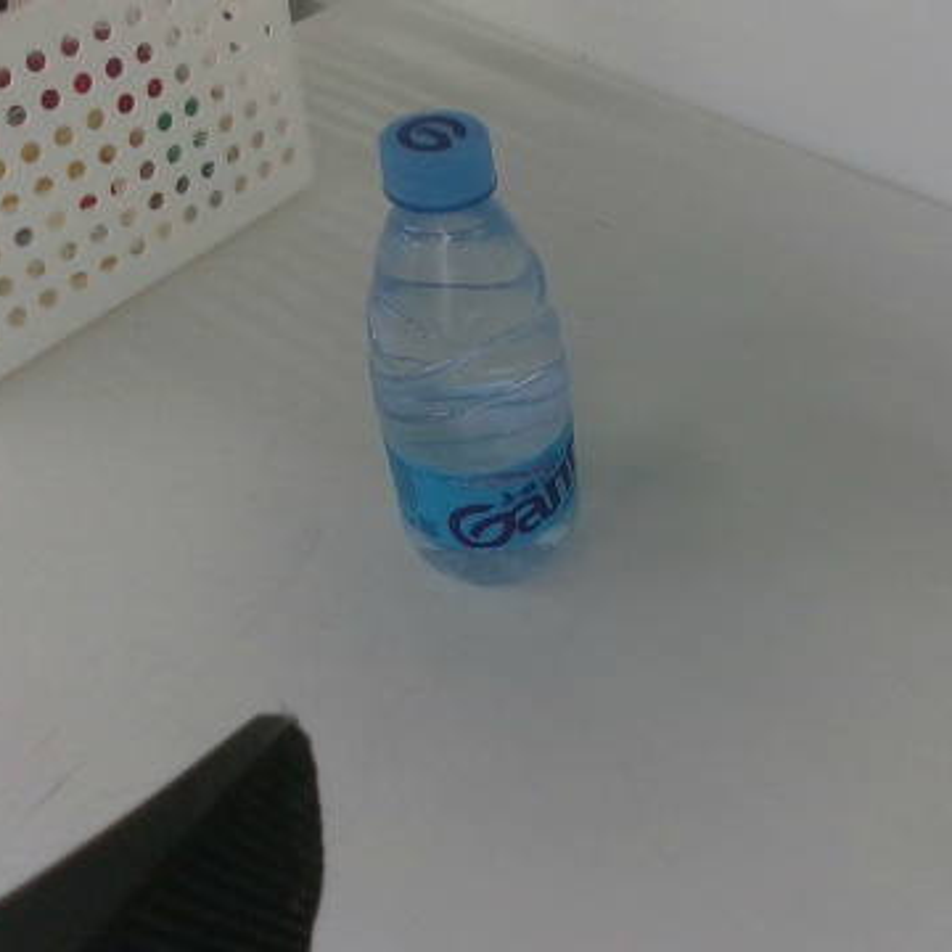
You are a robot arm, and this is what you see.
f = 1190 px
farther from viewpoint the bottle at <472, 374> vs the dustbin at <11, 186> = The dustbin.
